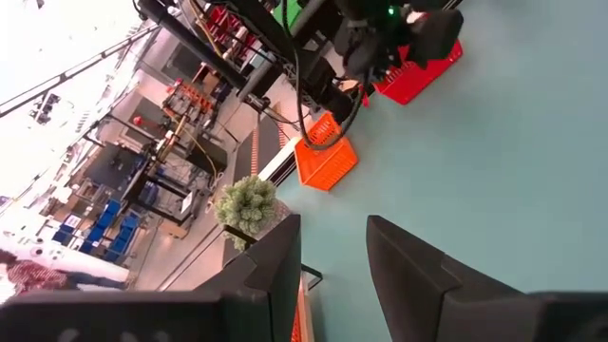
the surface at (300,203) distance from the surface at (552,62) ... 46.2 centimetres
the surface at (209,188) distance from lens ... 415.2 centimetres
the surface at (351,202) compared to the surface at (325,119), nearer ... The surface at (351,202)
